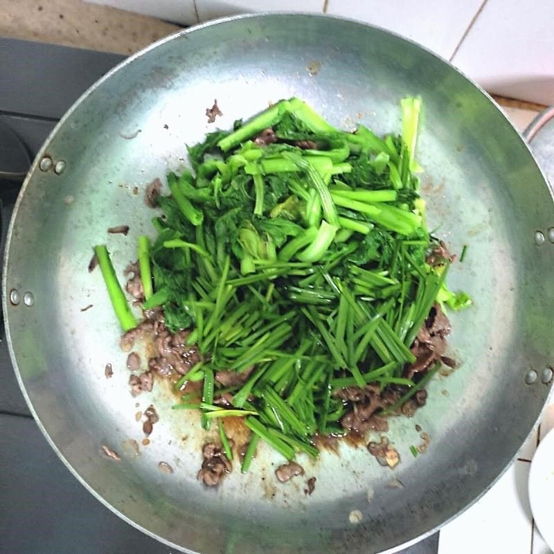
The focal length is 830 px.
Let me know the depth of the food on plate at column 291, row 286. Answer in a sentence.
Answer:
The food on plate at column 291, row 286 lies at roughly 565 mm from the camera.
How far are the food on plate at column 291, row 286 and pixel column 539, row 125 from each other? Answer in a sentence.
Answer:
Going straight from the food on plate at column 291, row 286 to pixel column 539, row 125 covers 235 mm.
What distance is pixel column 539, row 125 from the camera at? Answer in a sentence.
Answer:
The distance from the camera to pixel column 539, row 125 is 632 mm.
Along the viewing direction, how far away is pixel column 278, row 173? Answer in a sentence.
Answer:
From where the picture was taken, pixel column 278, row 173 is about 551 mm away.
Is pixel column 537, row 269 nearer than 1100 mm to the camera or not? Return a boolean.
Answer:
True
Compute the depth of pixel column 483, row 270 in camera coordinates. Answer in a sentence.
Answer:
Measured from the camera, pixel column 483, row 270 is 570 mm away.
